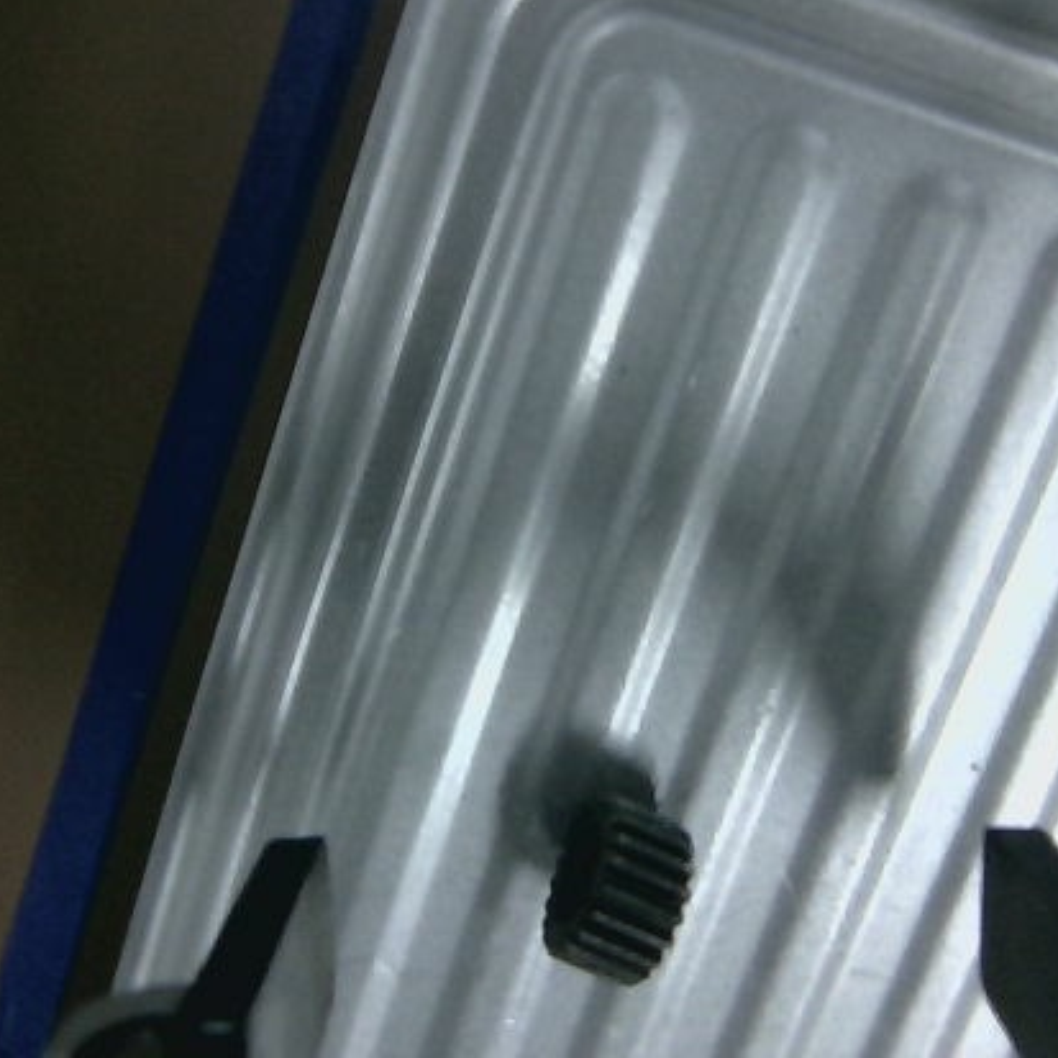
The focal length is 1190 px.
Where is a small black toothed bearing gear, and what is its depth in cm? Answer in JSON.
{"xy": [621, 879], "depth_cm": 15.5}
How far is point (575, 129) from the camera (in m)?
0.15
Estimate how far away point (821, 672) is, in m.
0.16
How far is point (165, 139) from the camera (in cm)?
15.4
